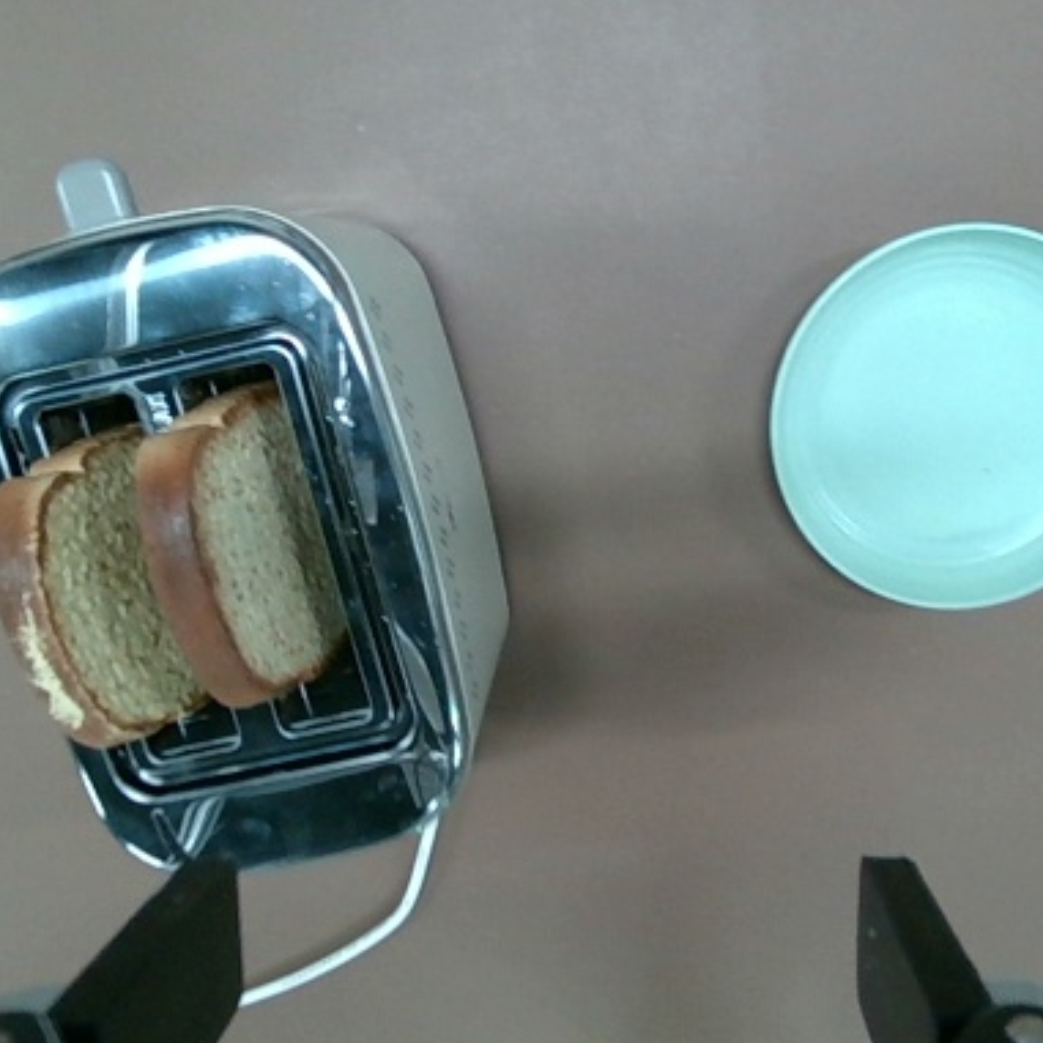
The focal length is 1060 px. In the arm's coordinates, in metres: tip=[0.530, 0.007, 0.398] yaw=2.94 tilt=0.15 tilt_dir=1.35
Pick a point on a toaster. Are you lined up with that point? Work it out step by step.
Toaster: at (132, 318)
Going straight down, the gripper lands at: (600, 417)
Error right in the image: about -0.156 m
Error up in the image: about 0.070 m
Image right, in the arm's axes = (cos(yaw), sin(yaw)) = (cos(2.94), sin(2.94)) = (-0.980, 0.200)
Image up, in the arm's axes = (-sin(yaw), cos(yaw)) = (-0.200, -0.980)
Move = error right * image right + error up * image up = -0.156 * (-0.980, 0.200) + 0.070 * (-0.200, -0.980) = (0.139, -0.100) m
Goal = tip + move = (0.530, 0.007) + (0.139, -0.100) = (0.669, -0.093) m
Length of the move = sqrt(0.139^2 + (-0.100)^2) = 0.171 m
Lined up (within 0.02 m)? 0.171 >= 0.02, so no
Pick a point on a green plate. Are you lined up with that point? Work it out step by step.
Green plate: at (967, 387)
Going straight down, the gripper lands at: (600, 417)
Error right in the image: about 0.192 m
Error up in the image: about 0.012 m
Image right, in the arm's axes = (cos(yaw), sin(yaw)) = (cos(2.94), sin(2.94)) = (-0.980, 0.200)
Image up, in the arm's axes = (-sin(yaw), cos(yaw)) = (-0.200, -0.980)
Move = error right * image right + error up * image up = 0.192 * (-0.980, 0.200) + 0.012 * (-0.200, -0.980) = (-0.191, 0.027) m
Goal = tip + move = (0.530, 0.007) + (-0.191, 0.027) = (0.339, 0.034) m
Length of the move = sqrt((-0.191)^2 + 0.027^2) = 0.193 m
Lined up (within 0.02 m)? 0.193 >= 0.02, so no
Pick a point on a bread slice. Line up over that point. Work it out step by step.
Bread slice: at (242, 576)
Going straight down, the gripper lands at: (600, 417)
Error right in the image: about -0.117 m
Error up in the image: about -0.015 m
Image right, in the arm's axes = (cos(yaw), sin(yaw)) = (cos(2.94), sin(2.94)) = (-0.980, 0.200)
Image up, in the arm's axes = (-sin(yaw), cos(yaw)) = (-0.200, -0.980)
Move = error right * image right + error up * image up = -0.117 * (-0.980, 0.200) + (-0.015) * (-0.200, -0.980) = (0.118, -0.009) m
Goal = tip + move = (0.530, 0.007) + (0.118, -0.009) = (0.648, -0.002) m
Length of the move = sqrt(0.118^2 + (-0.009)^2) = 0.118 m
Already lined up (within 0.02 m)? 0.118 >= 0.02, so no
